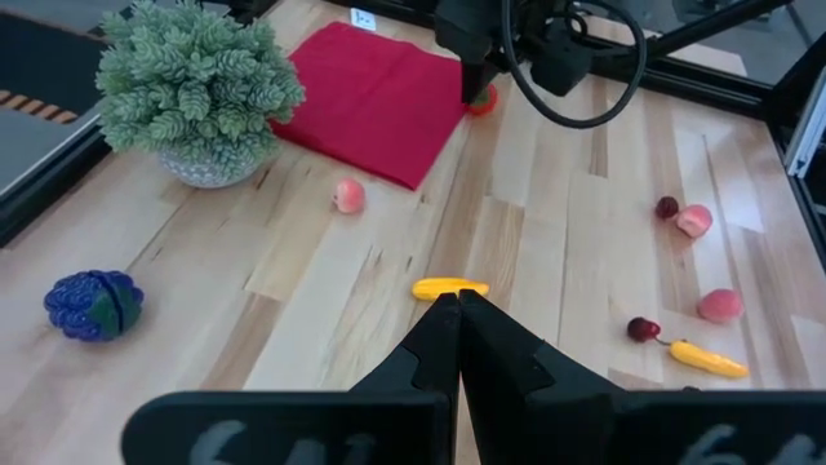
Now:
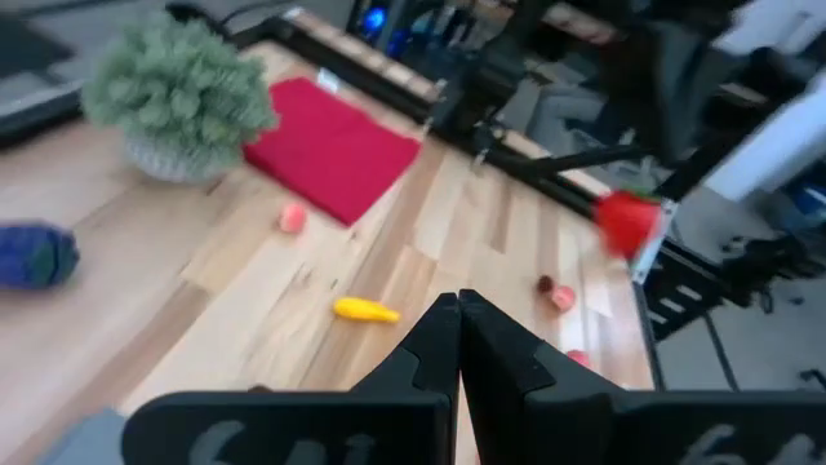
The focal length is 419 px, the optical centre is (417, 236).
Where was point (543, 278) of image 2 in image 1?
[664, 200]
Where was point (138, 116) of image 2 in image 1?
[151, 133]
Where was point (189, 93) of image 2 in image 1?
[193, 91]
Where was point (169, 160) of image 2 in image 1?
[205, 167]
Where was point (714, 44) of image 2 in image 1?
out of view
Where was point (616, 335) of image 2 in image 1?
[774, 252]
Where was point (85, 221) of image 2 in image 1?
[144, 254]
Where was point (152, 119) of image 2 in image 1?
[165, 132]
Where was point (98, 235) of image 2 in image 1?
[160, 264]
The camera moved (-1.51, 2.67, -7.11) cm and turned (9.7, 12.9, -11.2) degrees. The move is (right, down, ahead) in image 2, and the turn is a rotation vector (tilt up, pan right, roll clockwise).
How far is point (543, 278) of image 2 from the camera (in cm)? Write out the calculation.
Match in image 1: (664, 200)
Lens distortion: small
Corrected for the turn = (664, 200) rotated by (-9.7, -12.9, 11.2) degrees = (547, 307)
Disparity in y = 307 - 278 = 29 px
Pixels from centre = 307 - 236 = 71 px
Depth = (focal length * move down - pixels from centre * move ahead) / disparity = (419 * 2.67 - 71 * (-7.11)) / 29 = (1118.73 - (-504.81)) / 29 = 1623.54 / 29 = 56.0 cm
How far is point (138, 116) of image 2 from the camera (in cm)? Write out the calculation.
Match in image 1: (151, 133)
Lens distortion: small
Corrected for the turn = (151, 133) rotated by (-9.7, -12.9, 11.2) degrees = (34, 127)
Disparity in x = 34 - 138 = -104 px
Pixels from centre = 34 - 417 = -383 px
Depth = (focal length * move right - pixels from centre * move ahead) / disparity = (419 * (-1.51) - (-383) * (-7.11)) / (-104) = (-632.69 - 2723.13) / (-104) = -3355.82 / (-104) = 32.3 cm
